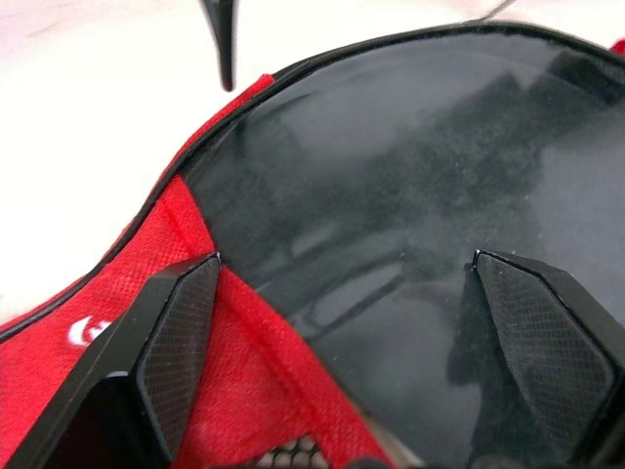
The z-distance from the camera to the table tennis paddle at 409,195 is 0.117 meters.
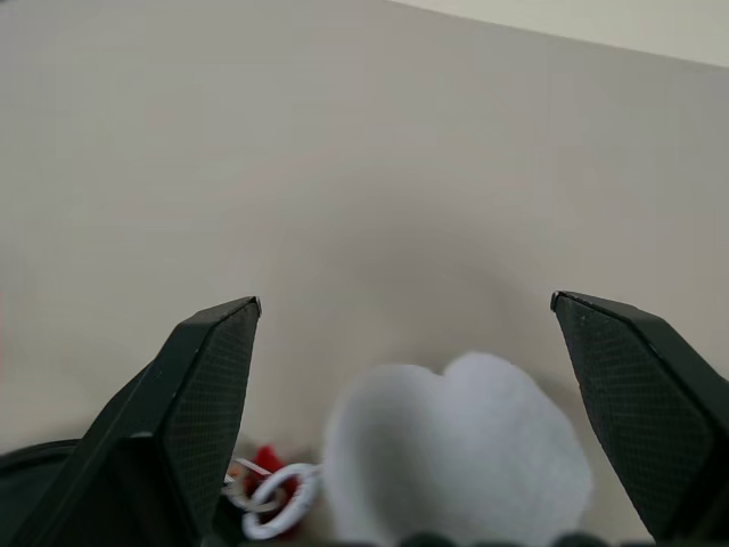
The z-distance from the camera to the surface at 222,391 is 0.079 meters.
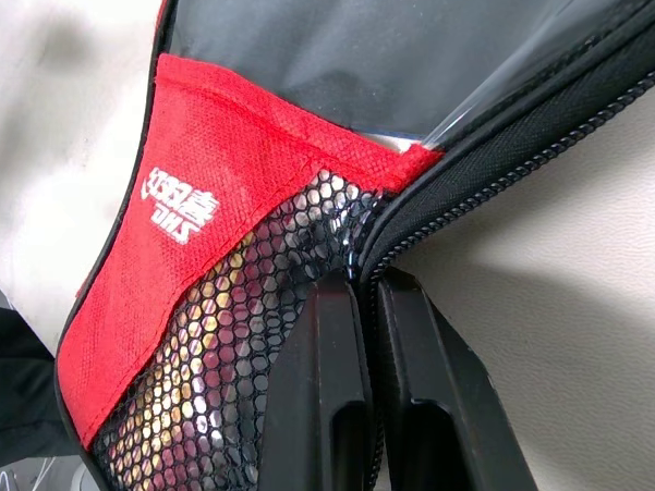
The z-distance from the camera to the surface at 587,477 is 0.083 meters.
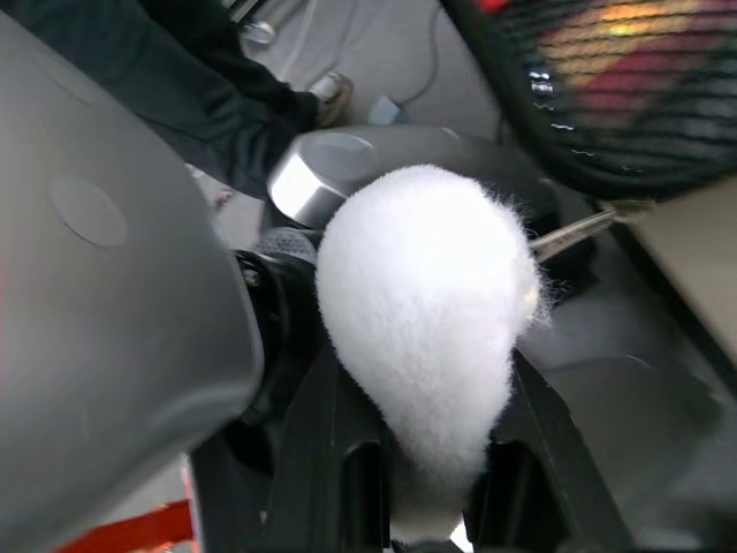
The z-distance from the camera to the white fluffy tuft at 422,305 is 0.059 meters.
